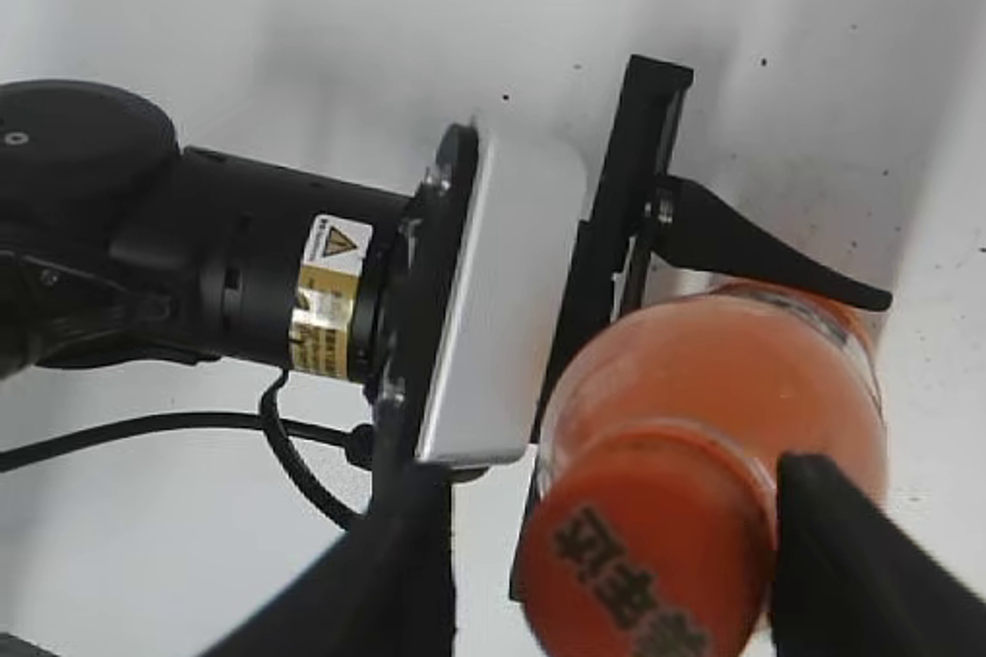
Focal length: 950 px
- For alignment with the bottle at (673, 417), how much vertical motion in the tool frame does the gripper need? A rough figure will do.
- 1cm up
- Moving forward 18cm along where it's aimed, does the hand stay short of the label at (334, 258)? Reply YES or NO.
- NO
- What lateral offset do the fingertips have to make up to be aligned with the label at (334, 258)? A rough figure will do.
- 7cm left
